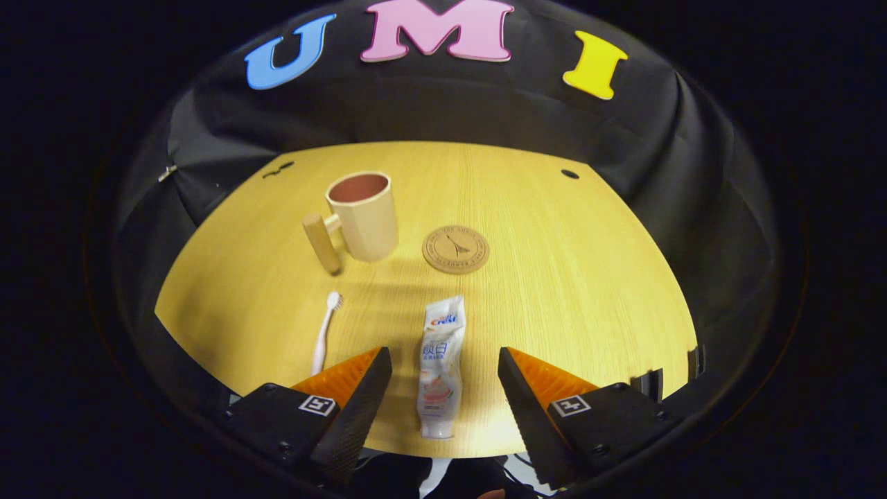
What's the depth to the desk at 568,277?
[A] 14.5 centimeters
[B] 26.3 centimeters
[B]
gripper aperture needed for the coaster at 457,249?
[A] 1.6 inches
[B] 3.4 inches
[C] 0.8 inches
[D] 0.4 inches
[B]
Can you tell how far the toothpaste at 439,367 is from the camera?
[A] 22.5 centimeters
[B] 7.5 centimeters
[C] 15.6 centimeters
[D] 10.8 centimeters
[C]
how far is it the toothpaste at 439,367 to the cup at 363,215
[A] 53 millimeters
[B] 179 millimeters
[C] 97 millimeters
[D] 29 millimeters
[B]
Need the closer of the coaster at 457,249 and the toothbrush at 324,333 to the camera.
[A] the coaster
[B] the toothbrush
[B]
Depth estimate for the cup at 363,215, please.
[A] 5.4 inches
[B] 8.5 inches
[B]
